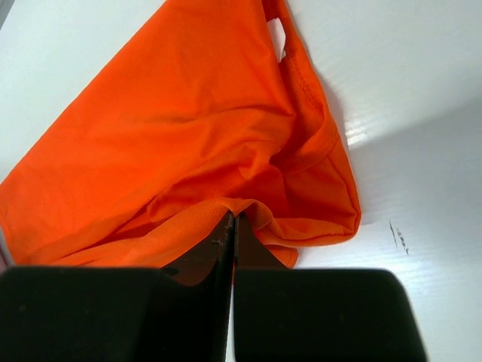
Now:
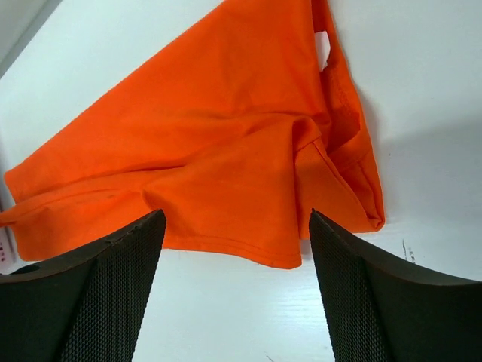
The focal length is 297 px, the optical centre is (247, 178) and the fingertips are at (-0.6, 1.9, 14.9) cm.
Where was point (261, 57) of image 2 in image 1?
[217, 53]
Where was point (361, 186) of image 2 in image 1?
[333, 181]
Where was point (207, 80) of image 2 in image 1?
[167, 81]
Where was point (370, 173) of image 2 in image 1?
[340, 165]
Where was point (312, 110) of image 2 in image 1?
[275, 103]
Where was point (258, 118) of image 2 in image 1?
[222, 116]
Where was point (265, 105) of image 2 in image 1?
[228, 101]
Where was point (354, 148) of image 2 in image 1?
[320, 141]
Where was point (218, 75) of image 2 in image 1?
[176, 75]
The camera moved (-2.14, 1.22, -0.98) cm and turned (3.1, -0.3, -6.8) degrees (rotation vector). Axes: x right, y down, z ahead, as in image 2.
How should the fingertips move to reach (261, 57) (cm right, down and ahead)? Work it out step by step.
In image 1: (217, 53)
Lens distortion: small
Without the rotation = (217, 53) rotated by (-3.1, 0.3, 6.8) degrees = (233, 69)
Parallax in x = 233 - 261 = -28 px
Pixels from centre = 233 - 247 = -14 px
Depth = (focal length × move right - pixels from centre × move ahead) / parallax = (297 × (-2.14) - (-14) × (-0.98)) / (-28) = (-635.58 - 13.72) / (-28) = -649.3 / (-28) = 23.2 cm
Right of the camera = (x - centre x) × depth / focal length = (261 - 247) × 23.2 / 297 = 1.1 cm
Down from the camera = (y - centre y) × depth / focal length = (57 - 178) × 23.2 / 297 = -9.5 cm
From the fingertips = (right, down, depth) - fingertips = (1.1, -9.5, 23.2) - (-0.6, 1.9, 14.9) = (1.7, -11.4, 8.3) cm
Between the fingers? no
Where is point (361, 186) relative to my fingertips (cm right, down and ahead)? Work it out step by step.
In image 1: (333, 181)
Lens distortion: small
Without the rotation = (333, 181) rotated by (-3.1, 0.3, 6.8) degrees = (333, 207)
Parallax in x = 333 - 361 = -28 px
Pixels from centre = 333 - 247 = 86 px
Depth = (focal length × move right - pixels from centre × move ahead) / parallax = (297 × (-2.14) - 86 × (-0.98)) / (-28) = (-635.58 - (-84.28)) / (-28) = -551.3 / (-28) = 19.7 cm
Right of the camera = (x - centre x) × depth / focal length = (361 - 247) × 19.7 / 297 = 7.6 cm
Down from the camera = (y - centre y) × depth / focal length = (186 - 178) × 19.7 / 297 = 0.5 cm
From the fingertips = (right, down, depth) - fingertips = (7.6, 0.5, 19.7) - (-0.6, 1.9, 14.9) = (8.2, -1.4, 4.8) cm
Between the fingers? no
